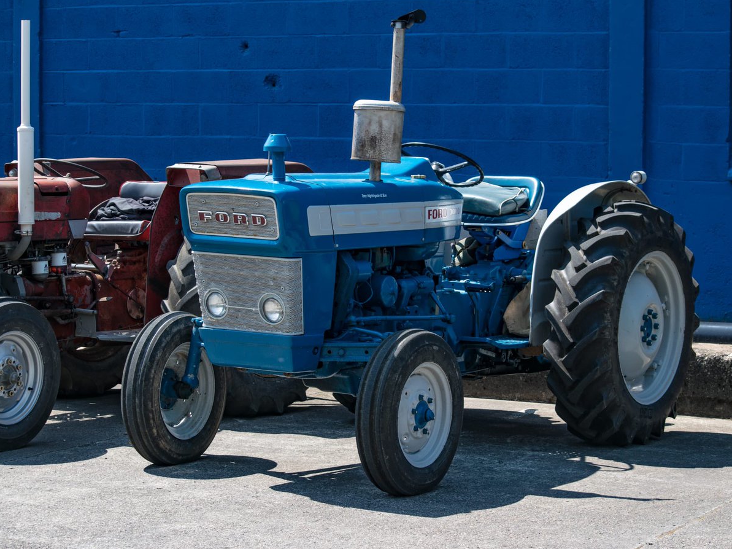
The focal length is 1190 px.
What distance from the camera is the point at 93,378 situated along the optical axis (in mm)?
7661

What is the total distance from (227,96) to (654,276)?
4.32 m

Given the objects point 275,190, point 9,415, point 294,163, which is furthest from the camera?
point 294,163

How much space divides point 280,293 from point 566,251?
1.78 m

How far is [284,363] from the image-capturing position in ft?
16.9

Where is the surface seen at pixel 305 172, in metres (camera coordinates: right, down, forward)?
(-0.39, -0.67, 7.73)

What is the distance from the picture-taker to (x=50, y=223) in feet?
22.5

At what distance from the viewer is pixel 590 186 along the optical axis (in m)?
6.35

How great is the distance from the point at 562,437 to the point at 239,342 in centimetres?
207

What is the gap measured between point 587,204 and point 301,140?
343 cm

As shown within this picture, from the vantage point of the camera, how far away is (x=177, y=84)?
9.71 m

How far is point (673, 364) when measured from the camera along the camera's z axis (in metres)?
6.46

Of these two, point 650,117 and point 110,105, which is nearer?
point 650,117

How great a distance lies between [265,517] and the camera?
4.70 metres

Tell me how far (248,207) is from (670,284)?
8.50ft

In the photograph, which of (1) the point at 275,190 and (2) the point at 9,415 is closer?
(1) the point at 275,190

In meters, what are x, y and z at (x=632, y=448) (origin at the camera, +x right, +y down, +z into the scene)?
(1.36, 0.89, 6.07)

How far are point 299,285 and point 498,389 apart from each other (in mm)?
2888

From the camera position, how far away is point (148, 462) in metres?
5.72

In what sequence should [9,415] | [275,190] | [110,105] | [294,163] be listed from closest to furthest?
1. [275,190]
2. [9,415]
3. [294,163]
4. [110,105]

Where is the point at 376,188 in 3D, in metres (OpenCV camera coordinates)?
(0.05, -0.40, 5.48)

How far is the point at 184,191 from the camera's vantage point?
210 inches

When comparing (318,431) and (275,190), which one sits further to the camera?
(318,431)
